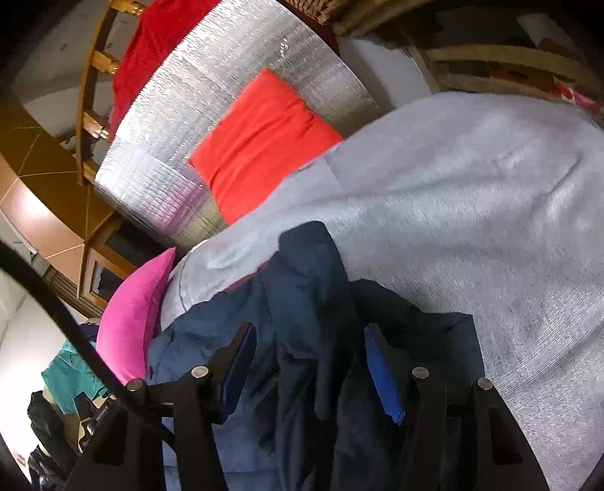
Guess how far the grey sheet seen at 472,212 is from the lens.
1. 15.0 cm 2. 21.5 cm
1. 15.0 cm
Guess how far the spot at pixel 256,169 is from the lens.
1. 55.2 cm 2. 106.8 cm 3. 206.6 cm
1. 55.2 cm
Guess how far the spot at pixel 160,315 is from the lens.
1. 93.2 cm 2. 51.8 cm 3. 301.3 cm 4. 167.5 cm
2. 51.8 cm
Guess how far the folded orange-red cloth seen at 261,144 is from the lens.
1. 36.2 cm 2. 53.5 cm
2. 53.5 cm
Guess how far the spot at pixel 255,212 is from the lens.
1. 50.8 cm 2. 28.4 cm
1. 50.8 cm
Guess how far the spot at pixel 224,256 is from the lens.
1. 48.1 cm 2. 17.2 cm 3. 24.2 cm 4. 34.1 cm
1. 48.1 cm
